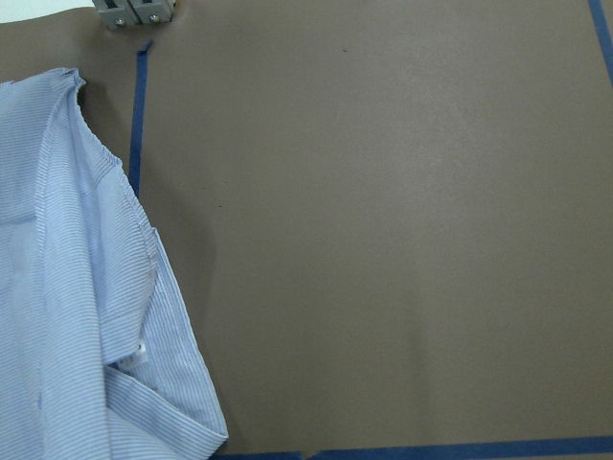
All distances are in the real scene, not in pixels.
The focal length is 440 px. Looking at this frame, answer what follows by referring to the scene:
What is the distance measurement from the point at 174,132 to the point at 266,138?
3.20 inches

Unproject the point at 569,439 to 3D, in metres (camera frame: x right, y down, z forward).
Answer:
(0.168, 0.135, 0.282)

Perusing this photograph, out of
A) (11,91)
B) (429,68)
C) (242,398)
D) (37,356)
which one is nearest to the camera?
(242,398)

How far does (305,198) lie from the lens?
0.351m

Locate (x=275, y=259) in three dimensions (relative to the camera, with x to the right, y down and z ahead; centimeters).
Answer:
(-2.5, 2.3, 33.8)

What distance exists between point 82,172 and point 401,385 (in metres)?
0.308

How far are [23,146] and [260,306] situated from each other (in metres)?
0.259

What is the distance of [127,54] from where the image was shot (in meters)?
0.411

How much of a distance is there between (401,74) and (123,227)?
26.2 cm

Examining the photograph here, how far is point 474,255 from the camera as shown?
0.324 metres

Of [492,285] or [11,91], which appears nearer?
[492,285]

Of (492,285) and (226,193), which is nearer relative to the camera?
(492,285)

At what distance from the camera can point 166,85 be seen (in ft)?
1.301

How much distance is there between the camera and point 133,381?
1.017 ft

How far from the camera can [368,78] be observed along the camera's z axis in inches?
14.86

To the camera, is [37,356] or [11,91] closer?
[37,356]

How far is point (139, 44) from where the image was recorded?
1.354ft

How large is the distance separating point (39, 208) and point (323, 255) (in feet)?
0.798

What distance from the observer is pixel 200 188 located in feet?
1.192

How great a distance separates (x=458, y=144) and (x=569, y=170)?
84 mm

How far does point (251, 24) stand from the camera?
0.407 metres

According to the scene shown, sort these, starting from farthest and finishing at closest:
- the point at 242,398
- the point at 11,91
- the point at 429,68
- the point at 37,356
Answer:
the point at 11,91 → the point at 429,68 → the point at 37,356 → the point at 242,398

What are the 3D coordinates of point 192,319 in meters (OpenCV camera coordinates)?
(-0.086, 0.068, 0.332)
